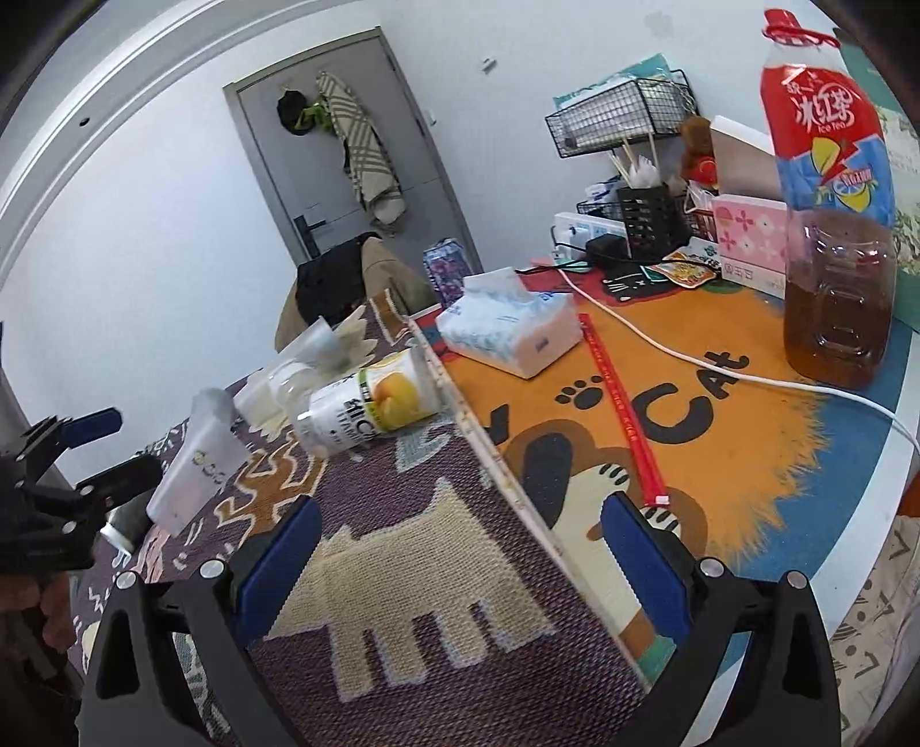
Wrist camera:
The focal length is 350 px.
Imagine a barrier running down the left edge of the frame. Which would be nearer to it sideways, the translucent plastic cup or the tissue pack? The translucent plastic cup
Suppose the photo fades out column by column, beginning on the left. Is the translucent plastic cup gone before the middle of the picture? Yes
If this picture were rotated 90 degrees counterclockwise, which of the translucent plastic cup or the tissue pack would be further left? The tissue pack
